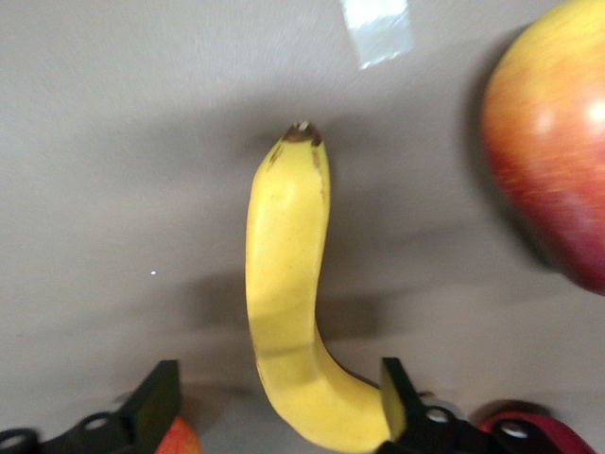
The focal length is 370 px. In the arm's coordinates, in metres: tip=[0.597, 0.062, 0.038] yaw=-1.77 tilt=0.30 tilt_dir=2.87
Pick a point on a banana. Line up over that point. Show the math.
Banana: pixel (335, 409)
Spot straight below the gripper: (283, 359)
Gap right in the picture ≈ 0.025 m
Gap up in the picture ≈ -0.038 m
Picture right, in the arm's axes = (cos(yaw), sin(yaw)) = (cos(-1.77), sin(-1.77)) = (-0.198, -0.980)
Picture up, in the arm's axes = (-sin(yaw), cos(yaw)) = (0.980, -0.198)
Move = gap right × picture right + gap up × picture up = 0.025 × (-0.198, -0.980) + (-0.038) × (0.980, -0.198) = (-0.042, -0.017) m
Goal = tip + move = (0.597, 0.062) + (-0.042, -0.017) = (0.555, 0.045) m
Distance to move = √((-0.042)² + (-0.017)²) = 0.045 m
Already lined up (within 0.02 m)? 0.045 ≥ 0.02, so no
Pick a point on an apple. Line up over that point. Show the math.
Apple: pixel (543, 113)
Spot straight below the gripper: (283, 359)
Gap right in the picture ≈ 0.094 m
Gap up in the picture ≈ 0.108 m
Picture right, in the arm's axes = (cos(yaw), sin(yaw)) = (cos(-1.77), sin(-1.77)) = (-0.198, -0.980)
Picture up, in the arm's axes = (-sin(yaw), cos(yaw)) = (0.980, -0.198)
Move = gap right × picture right + gap up × picture up = 0.094 × (-0.198, -0.980) + 0.108 × (0.980, -0.198) = (0.087, -0.114) m
Goal = tip + move = (0.597, 0.062) + (0.087, -0.114) = (0.684, -0.052) m
Distance to move = √(0.087² + (-0.114)²) = 0.143 m
Already lined up (within 0.02 m)? 0.143 ≥ 0.02, so no
